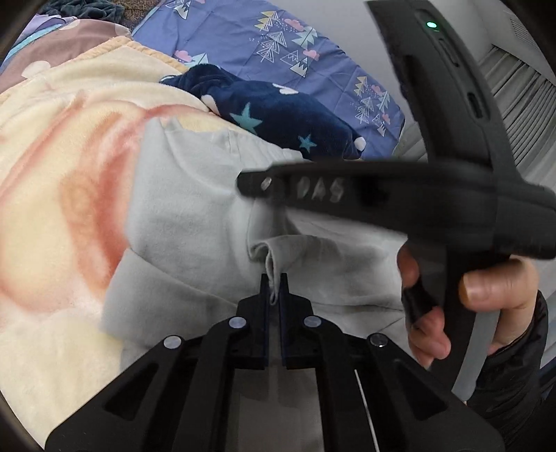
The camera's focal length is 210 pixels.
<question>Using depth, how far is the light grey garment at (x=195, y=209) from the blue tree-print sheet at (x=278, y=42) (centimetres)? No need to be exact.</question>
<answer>92 centimeters</answer>
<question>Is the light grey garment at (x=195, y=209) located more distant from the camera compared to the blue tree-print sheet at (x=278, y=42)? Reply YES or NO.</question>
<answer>NO</answer>
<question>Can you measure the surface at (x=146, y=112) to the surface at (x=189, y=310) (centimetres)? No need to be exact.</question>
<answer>17 centimeters</answer>
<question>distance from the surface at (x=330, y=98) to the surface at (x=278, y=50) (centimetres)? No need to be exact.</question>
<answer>33 centimeters</answer>
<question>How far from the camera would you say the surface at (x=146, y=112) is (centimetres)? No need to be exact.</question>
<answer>15 centimeters</answer>
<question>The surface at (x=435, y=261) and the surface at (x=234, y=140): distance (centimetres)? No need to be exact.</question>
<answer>19 centimeters</answer>
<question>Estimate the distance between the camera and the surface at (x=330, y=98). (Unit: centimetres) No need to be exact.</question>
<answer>85 centimeters</answer>
